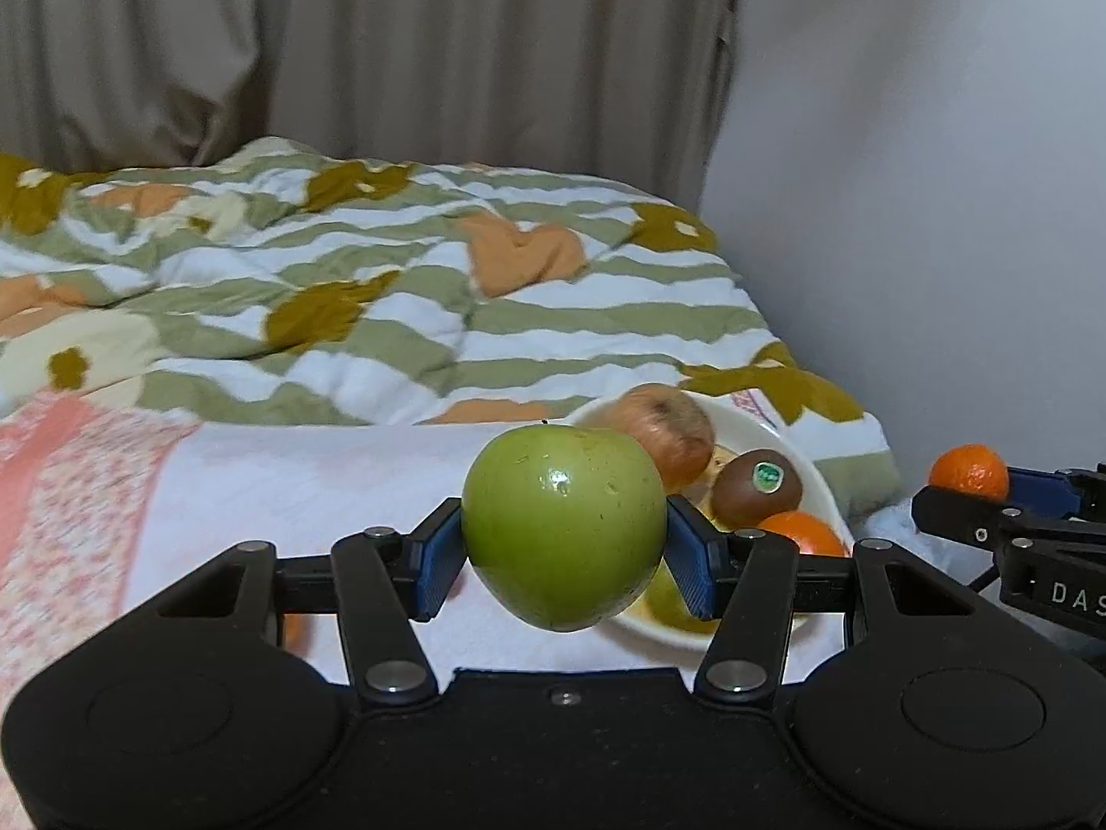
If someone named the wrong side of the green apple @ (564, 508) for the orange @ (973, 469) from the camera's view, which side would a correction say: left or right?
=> right
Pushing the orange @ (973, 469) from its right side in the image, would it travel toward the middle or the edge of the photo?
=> the middle
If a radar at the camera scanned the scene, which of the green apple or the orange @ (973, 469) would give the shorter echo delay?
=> the green apple
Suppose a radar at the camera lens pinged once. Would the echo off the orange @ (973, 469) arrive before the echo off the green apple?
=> no
